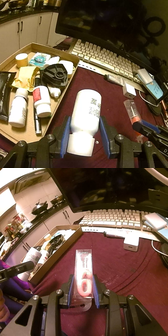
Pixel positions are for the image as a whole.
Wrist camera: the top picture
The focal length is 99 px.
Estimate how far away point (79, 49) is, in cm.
36.5
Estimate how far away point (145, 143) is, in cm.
6.6
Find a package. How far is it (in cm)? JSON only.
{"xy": [132, 109], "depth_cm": 19.2}
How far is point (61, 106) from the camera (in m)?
0.232
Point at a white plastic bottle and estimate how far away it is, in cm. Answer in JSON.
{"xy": [86, 109], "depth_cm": 11.0}
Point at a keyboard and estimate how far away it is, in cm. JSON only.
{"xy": [105, 61], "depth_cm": 37.8}
